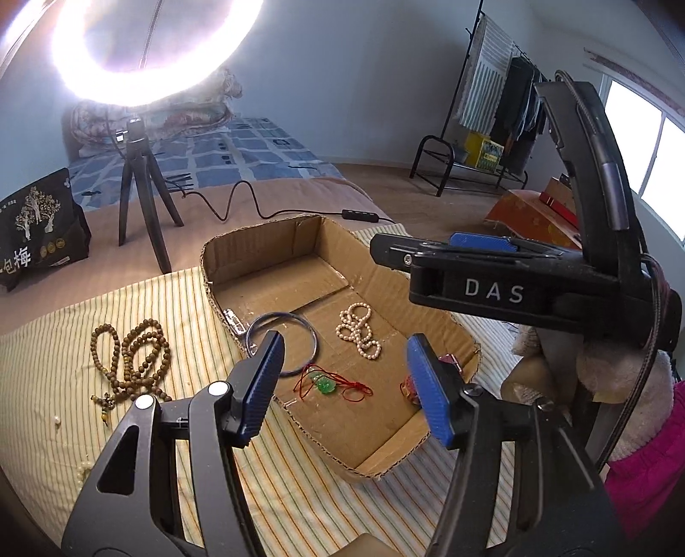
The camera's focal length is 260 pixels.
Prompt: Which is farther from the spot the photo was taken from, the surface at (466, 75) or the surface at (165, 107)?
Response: the surface at (466, 75)

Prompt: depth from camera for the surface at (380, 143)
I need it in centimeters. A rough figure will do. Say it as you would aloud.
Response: one hundred eighty-six centimetres

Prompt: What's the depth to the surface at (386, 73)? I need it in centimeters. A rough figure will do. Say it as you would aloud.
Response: one hundred forty-five centimetres

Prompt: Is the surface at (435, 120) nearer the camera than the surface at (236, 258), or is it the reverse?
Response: the surface at (236, 258)

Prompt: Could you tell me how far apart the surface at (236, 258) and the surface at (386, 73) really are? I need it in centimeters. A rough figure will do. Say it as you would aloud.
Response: one hundred eighty-five centimetres

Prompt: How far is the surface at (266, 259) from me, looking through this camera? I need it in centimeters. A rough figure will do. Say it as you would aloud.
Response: thirty-two centimetres

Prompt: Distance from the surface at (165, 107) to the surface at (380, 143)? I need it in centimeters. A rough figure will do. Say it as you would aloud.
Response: one hundred fifty-five centimetres

